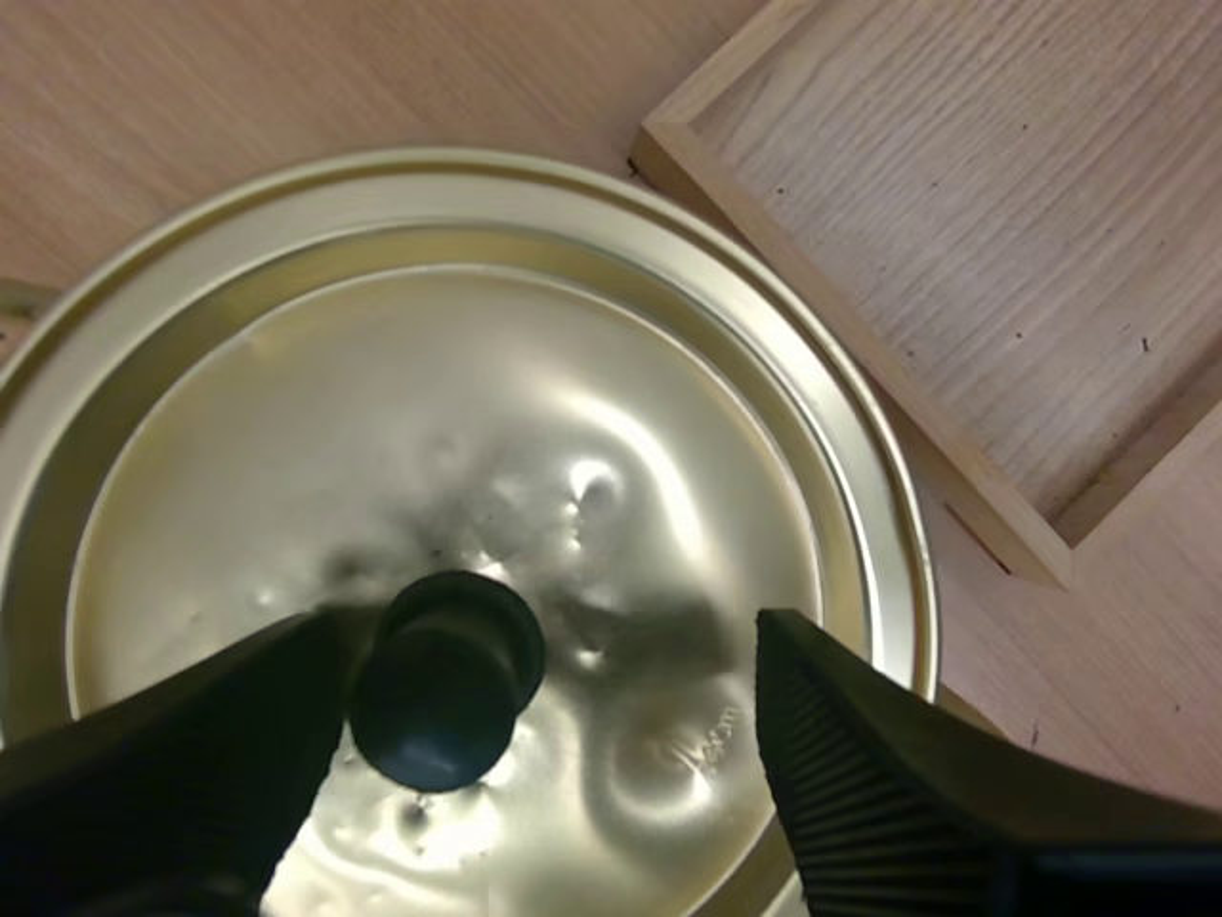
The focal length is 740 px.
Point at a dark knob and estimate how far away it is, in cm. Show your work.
Pixel: (447, 679)
Endpoints: (375, 646), (516, 717)
Size in the image = √((516 - 375)² + (717 - 646)²) = 158 px
Real size ≈ 2.2 cm
Depth = focal length × real size / size in the image = 740 × 2.2 / 158 = 10.3 cm
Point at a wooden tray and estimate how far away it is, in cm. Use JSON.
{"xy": [995, 172], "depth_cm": 20.0}
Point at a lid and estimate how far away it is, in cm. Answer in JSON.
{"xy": [379, 371], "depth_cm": 13.0}
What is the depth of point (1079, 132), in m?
0.202
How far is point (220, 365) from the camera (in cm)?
12.8
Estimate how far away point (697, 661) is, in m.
0.135
